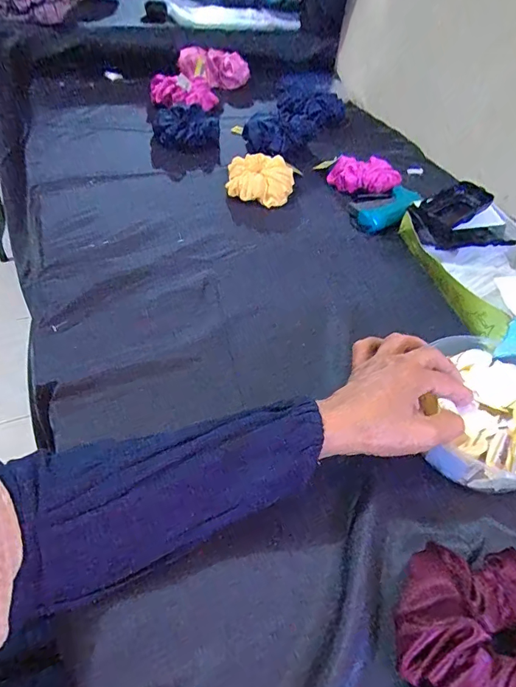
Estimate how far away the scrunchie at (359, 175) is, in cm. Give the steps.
Edge pixels: (327, 176), (402, 178)
Physical size ≈ 12.3 cm
Size in the image = √((402 − 327)² + (178 − 176)²) = 75 px
Focal length ≈ 440 px
Depth = focal length × physical size ÷ size in the image = 440 × 12.3 ÷ 75 = 72.2 cm
